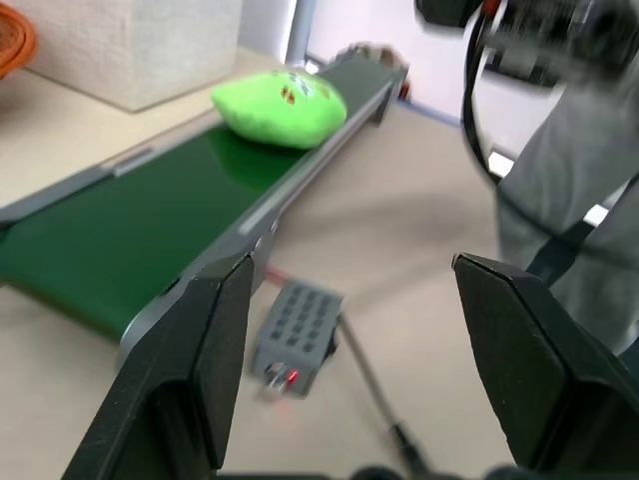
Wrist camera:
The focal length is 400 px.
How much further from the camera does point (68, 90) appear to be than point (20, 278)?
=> 26.4 centimeters
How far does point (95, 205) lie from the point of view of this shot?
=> 21.4 centimeters
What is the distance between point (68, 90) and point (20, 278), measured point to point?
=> 35.5 centimeters
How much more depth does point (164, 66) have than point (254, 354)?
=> 21.8 centimeters
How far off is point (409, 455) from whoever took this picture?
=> 20.5 centimeters
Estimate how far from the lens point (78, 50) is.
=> 42.3 centimeters
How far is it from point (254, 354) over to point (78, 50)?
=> 40.5 centimeters
